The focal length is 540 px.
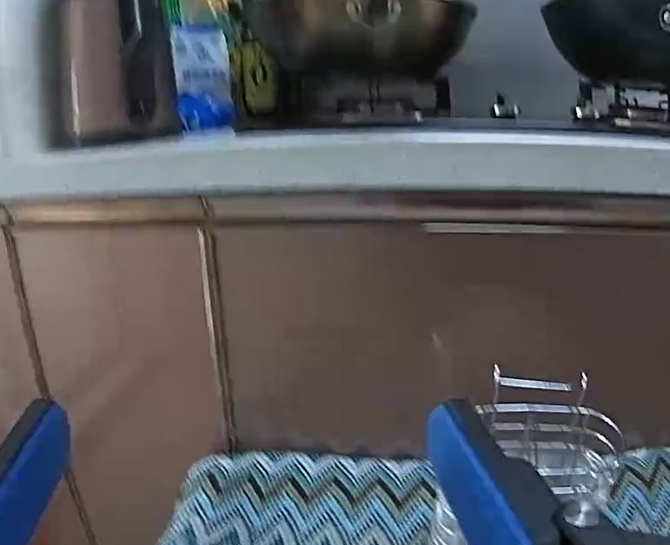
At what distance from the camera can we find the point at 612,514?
1.441 ft

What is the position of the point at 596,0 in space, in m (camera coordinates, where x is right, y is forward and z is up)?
(0.346, 0.556, 0.335)

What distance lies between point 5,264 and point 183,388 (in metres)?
0.272

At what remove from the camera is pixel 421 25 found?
614mm

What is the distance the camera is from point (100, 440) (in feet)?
2.074

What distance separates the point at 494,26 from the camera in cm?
93.2

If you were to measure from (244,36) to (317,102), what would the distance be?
0.744 feet

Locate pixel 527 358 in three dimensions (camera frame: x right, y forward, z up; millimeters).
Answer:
(198, 515, -87)

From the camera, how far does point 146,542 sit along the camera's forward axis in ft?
2.273

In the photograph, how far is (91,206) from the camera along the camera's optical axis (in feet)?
1.721

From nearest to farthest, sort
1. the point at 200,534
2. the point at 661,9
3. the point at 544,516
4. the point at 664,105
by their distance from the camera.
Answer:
the point at 544,516, the point at 200,534, the point at 661,9, the point at 664,105

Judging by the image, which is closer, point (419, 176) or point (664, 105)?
point (419, 176)

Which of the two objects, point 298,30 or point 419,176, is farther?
point 298,30

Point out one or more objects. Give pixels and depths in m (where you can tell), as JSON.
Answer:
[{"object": "wire holder", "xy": [553, 439]}, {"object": "zigzag-patterned cloth", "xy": [301, 534], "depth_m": 0.461}]

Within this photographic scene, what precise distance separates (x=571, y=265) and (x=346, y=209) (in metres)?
0.224

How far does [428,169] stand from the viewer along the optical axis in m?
0.460

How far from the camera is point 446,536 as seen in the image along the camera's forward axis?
39.8 centimetres

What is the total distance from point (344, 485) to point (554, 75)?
0.850 m
